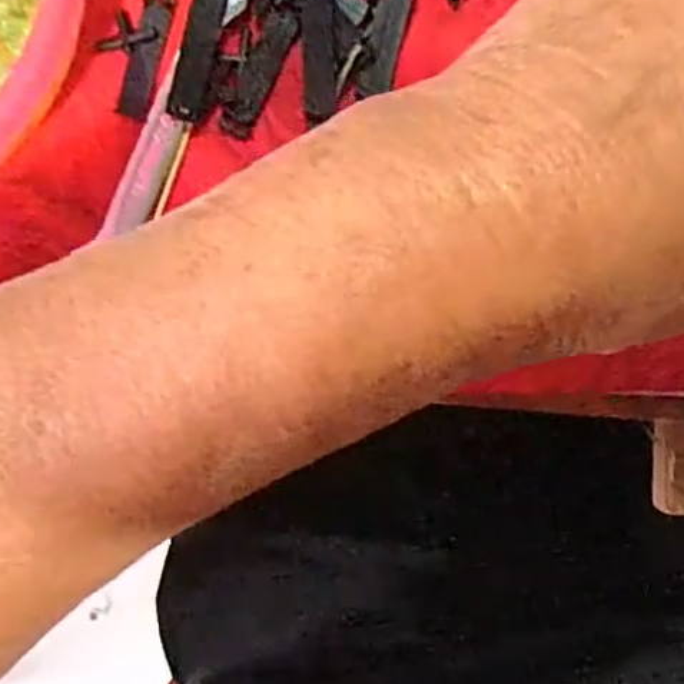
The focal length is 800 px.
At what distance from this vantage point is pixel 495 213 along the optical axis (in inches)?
4.88

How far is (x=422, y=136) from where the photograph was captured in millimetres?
131

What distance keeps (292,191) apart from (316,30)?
146 mm

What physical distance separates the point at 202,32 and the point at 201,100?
0.02 metres

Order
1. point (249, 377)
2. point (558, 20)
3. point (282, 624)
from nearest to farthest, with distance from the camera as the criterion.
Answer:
1. point (249, 377)
2. point (558, 20)
3. point (282, 624)

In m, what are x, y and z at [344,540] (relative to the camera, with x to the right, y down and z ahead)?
(0.001, 0.084, 0.338)

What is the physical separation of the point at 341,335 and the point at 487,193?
3.2cm

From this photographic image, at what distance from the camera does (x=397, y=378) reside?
0.12 metres

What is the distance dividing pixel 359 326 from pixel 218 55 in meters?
0.17

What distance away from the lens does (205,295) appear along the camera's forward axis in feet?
0.41

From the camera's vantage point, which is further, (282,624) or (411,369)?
(282,624)

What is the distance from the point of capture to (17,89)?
220 mm

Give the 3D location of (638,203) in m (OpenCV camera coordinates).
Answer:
(0.048, -0.022, 0.127)

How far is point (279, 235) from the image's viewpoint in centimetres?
12.5

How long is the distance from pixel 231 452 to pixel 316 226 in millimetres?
38

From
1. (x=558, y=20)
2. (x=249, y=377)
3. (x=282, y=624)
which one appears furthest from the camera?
(x=282, y=624)

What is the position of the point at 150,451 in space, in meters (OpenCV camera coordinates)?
(-0.029, 0.017, 0.122)

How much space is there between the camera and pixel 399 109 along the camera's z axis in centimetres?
13.8

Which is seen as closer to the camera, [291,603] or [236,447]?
[236,447]

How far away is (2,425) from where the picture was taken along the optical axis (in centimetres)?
12.3

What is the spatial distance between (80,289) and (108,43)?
162 millimetres

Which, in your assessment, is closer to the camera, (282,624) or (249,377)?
(249,377)

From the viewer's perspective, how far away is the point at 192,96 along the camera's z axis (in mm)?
260
